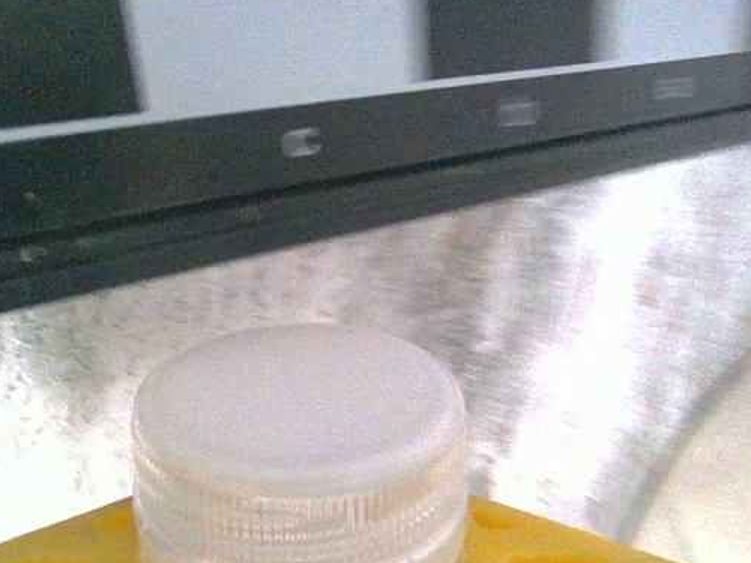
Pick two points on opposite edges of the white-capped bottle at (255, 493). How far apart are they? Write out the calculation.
True size: about 3.9 cm
Opposite edges: (134, 493), (466, 493)
Size in the image = 466 - 134 = 332 px
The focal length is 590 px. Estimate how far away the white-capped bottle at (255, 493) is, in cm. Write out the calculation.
Distance from the camera = focal length * true size / size in the image = 590 * 3.9 / 332 = 6.9 cm
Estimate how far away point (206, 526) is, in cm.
6.2
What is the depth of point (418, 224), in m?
0.14
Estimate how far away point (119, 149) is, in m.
0.07
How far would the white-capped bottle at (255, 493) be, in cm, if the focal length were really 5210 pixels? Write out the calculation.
Distance from the camera = focal length * true size / size in the image = 5210 * 3.9 / 332 = 61.2 cm
